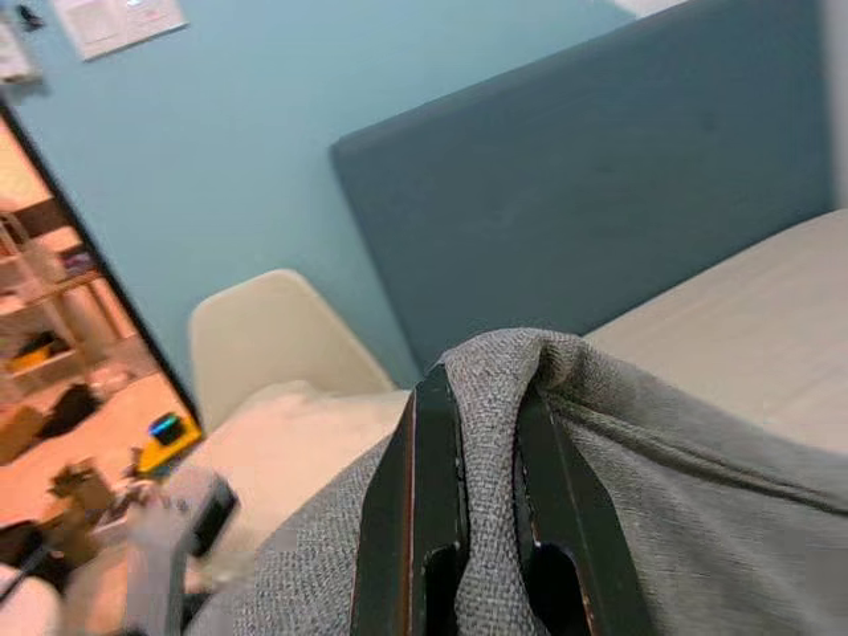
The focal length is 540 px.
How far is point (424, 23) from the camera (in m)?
0.866
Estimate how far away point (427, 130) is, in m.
0.846
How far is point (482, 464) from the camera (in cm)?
7.9
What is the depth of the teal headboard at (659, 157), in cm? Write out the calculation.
Real size ~ 80.5 cm
Endpoints: (377, 268), (823, 93)
Apparent size = sqrt((823 - 377)**2 + (268 - 93)**2) = 479 px
Depth = focal length * real size / apparent size = 540 * 80.5 / 479 = 90.8 cm
